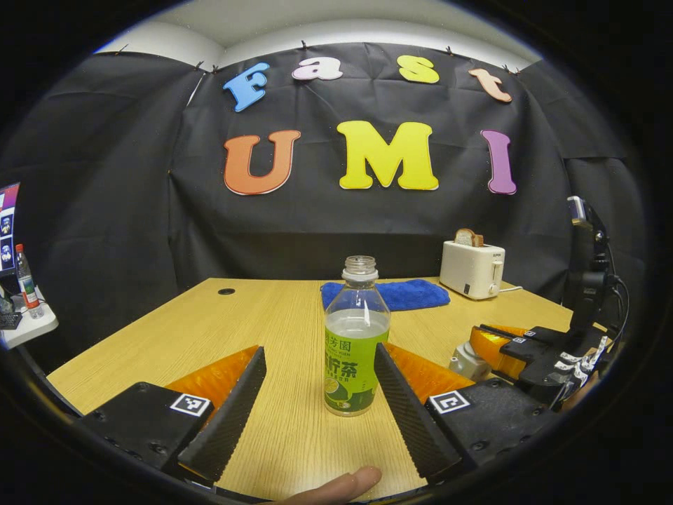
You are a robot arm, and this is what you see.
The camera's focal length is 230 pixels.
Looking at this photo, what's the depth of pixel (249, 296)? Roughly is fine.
521 millimeters.

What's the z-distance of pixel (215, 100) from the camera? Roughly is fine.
585 millimeters.

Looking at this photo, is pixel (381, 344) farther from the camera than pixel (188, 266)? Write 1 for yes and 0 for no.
0

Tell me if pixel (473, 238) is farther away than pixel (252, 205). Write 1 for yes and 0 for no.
0

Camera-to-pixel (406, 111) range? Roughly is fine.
585 millimeters.

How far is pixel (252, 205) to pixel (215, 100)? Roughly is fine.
577 millimeters.

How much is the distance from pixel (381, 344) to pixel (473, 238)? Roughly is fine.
543 millimeters.

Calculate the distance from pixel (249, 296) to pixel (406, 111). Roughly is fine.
820 millimeters.

